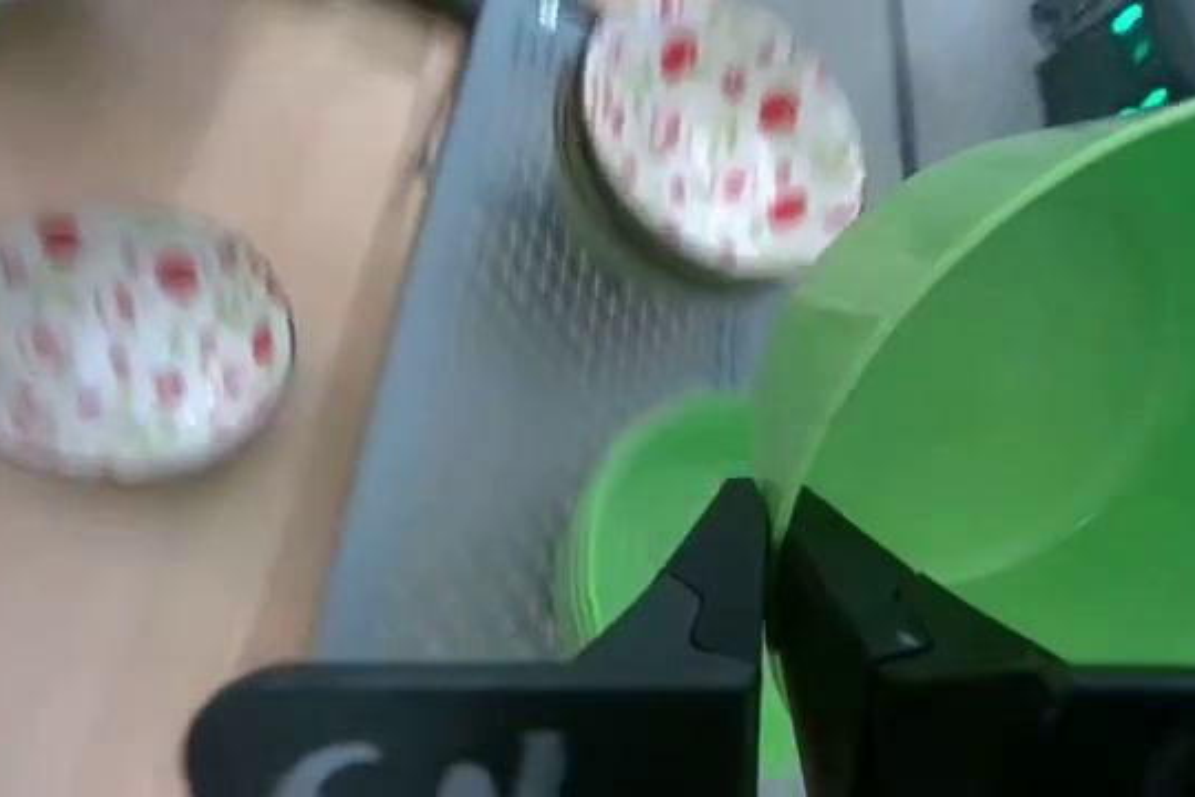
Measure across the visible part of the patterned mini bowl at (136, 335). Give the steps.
True size ≈ 12.0 cm
Opposite edges: (134, 209), (134, 481)
Size in pixels = 481 - 209 = 272 px
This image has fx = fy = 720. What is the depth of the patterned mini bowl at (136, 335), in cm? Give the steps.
Distance from the camera = focal length × true size / size in pixels = 720 × 12.0 / 272 = 31.8 cm
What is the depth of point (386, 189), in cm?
43.8
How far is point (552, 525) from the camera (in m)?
0.31
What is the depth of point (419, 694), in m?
0.03
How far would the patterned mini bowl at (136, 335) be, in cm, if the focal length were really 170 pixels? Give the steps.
Distance from the camera = focal length × true size / size in pixels = 170 × 12.0 / 272 = 7.5 cm
